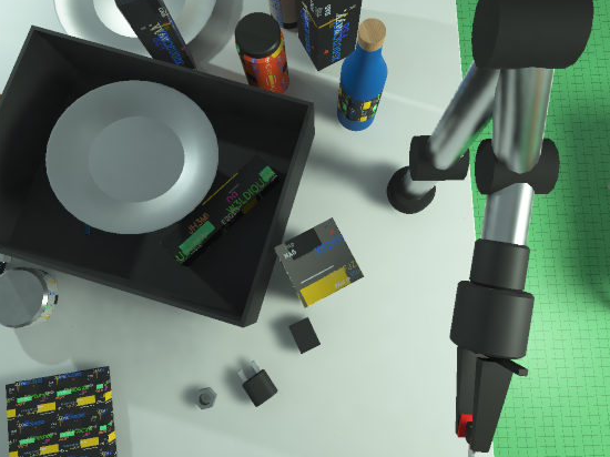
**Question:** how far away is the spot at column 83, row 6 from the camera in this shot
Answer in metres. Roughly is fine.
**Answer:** 0.76

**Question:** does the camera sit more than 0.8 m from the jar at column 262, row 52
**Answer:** Nope.

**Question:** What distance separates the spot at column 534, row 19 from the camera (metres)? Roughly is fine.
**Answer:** 0.27

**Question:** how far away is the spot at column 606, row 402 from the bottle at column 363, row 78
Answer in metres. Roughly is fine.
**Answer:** 1.28

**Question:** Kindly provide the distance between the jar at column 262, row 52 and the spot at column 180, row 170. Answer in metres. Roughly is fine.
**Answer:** 0.19

